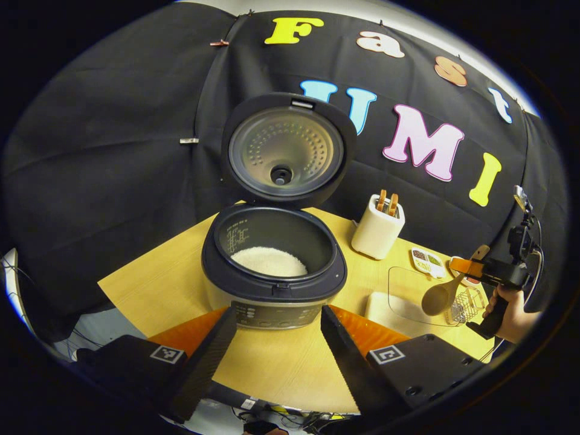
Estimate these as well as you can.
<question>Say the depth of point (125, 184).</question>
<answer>The range from the camera to point (125, 184) is 56.5 cm.</answer>
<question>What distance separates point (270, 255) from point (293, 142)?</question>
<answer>Taking depth into account, point (270, 255) and point (293, 142) are 26.5 cm apart.</answer>
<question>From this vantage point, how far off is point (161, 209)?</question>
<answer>The camera sees point (161, 209) at a depth of 80.8 cm.</answer>
